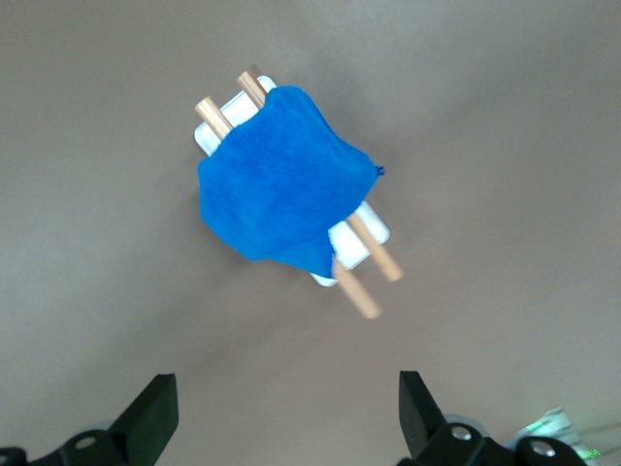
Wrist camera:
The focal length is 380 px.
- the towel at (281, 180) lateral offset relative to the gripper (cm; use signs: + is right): -1.4
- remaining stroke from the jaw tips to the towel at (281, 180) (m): 0.132
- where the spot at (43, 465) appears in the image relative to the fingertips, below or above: below
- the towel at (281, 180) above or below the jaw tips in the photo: above
